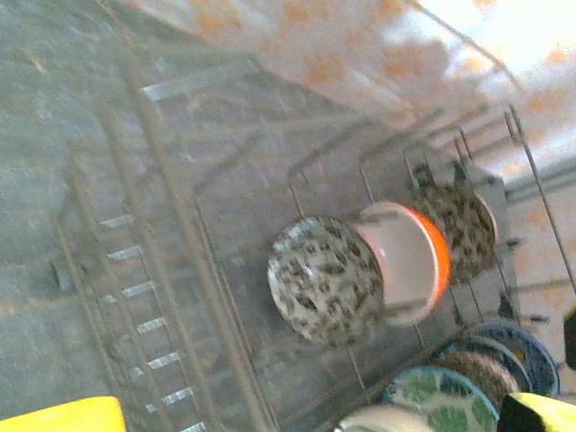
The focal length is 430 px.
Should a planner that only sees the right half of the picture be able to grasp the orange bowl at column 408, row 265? yes
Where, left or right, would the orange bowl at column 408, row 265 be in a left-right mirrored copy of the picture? left
